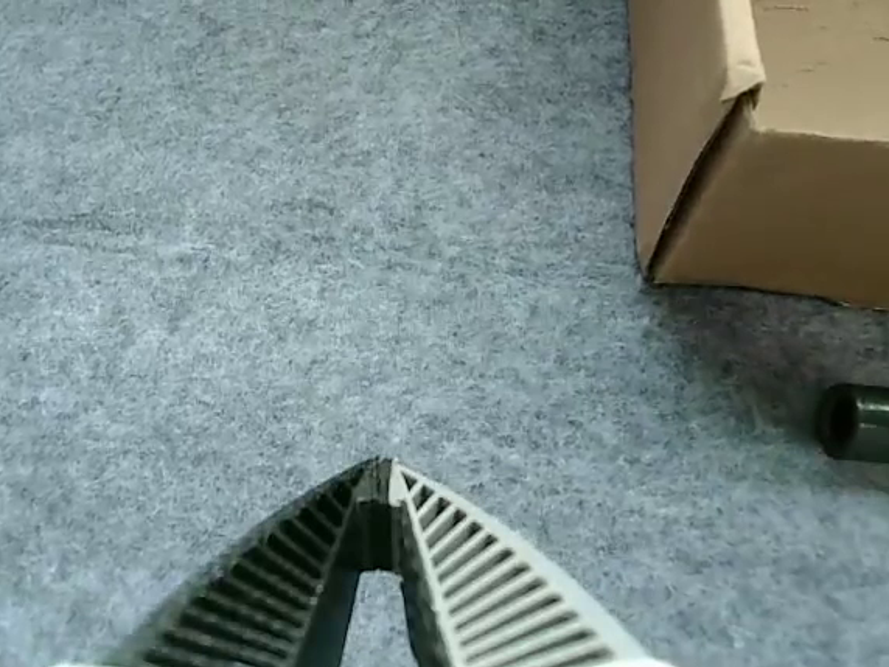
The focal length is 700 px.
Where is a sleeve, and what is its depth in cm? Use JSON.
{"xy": [864, 422], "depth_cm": 15.4}
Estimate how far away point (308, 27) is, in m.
0.228
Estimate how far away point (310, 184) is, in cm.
20.2
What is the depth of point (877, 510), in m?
0.161
